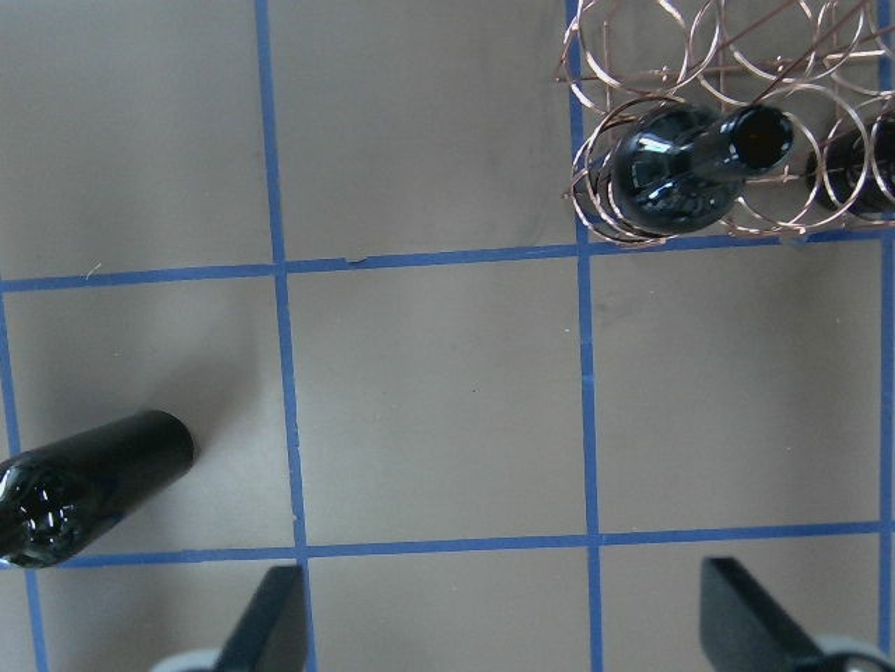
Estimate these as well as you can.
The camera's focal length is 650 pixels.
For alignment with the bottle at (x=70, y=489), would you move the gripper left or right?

Left

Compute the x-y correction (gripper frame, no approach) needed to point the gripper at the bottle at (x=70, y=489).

Left: 24.2 cm, down: 5.5 cm

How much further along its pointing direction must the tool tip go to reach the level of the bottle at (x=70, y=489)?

22.6 cm

